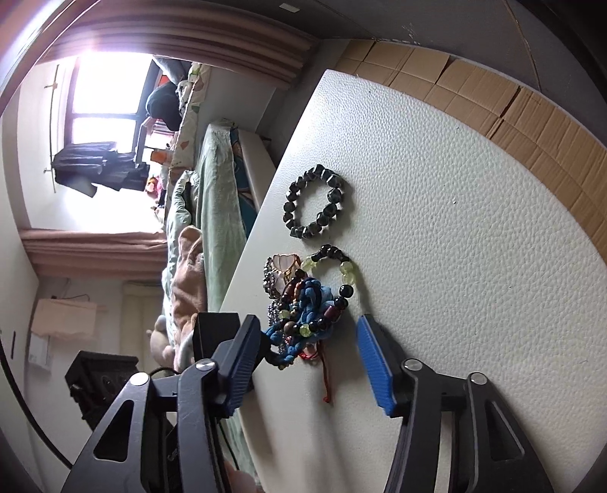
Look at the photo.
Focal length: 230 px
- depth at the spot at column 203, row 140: 136.2 cm
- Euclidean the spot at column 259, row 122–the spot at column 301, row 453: 181.8 cm
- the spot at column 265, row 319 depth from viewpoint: 24.1 cm
